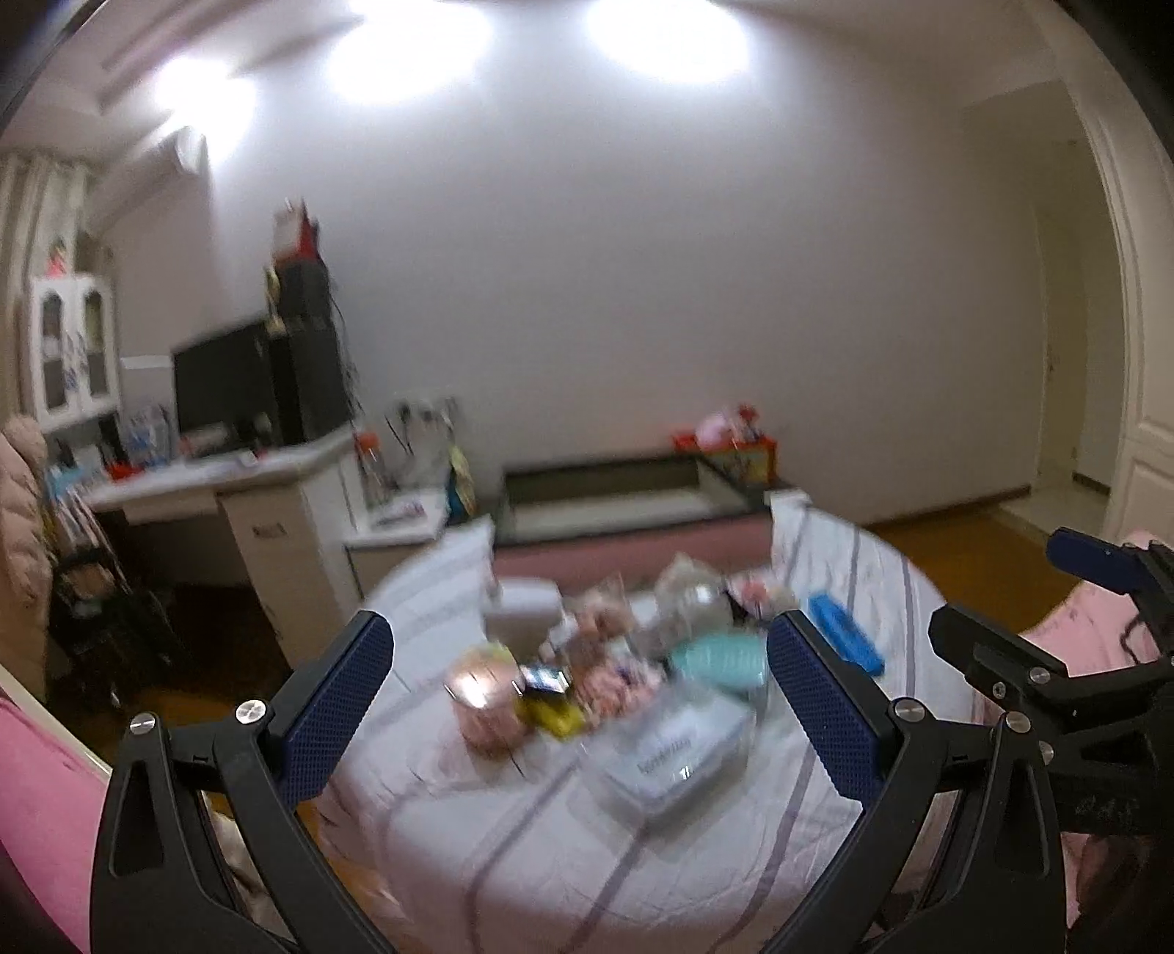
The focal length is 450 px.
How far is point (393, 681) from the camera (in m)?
0.301
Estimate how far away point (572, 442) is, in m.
1.610
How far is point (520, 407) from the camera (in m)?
1.555
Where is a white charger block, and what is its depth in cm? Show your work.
Location: (519, 610)
Edges: (491, 589), (549, 631)
Span in pixels = √((549 - 491)² + (631 - 589)²) = 72 px
Real span ≈ 4.9 cm
Depth = focal length · real span / span in pixels = 450 · 4.9 / 72 = 30.6 cm
